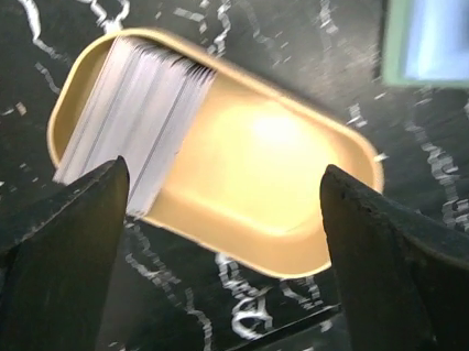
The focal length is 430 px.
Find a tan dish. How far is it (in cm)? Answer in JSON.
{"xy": [239, 194], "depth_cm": 29.4}
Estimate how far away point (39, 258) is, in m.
0.082
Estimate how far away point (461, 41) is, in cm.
26.9
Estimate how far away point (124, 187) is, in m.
0.149
